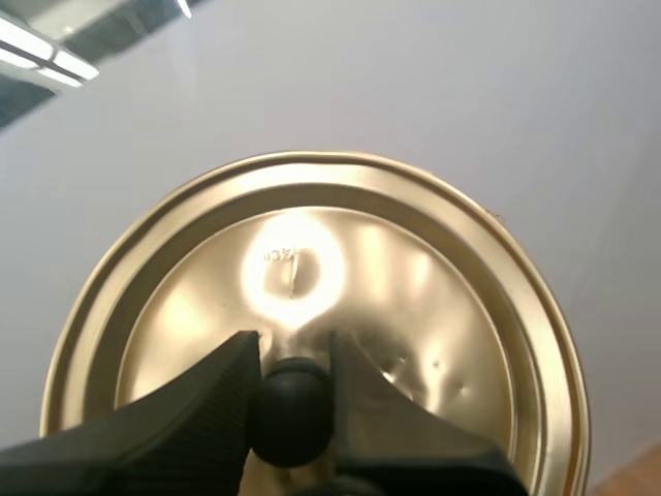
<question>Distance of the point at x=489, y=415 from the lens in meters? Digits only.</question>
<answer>0.132</answer>
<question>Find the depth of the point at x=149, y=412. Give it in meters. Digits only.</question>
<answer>0.075</answer>
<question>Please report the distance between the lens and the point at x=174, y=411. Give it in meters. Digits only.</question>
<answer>0.075</answer>
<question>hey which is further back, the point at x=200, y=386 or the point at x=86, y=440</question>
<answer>point at x=200, y=386</answer>
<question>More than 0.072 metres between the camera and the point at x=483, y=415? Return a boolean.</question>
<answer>True</answer>
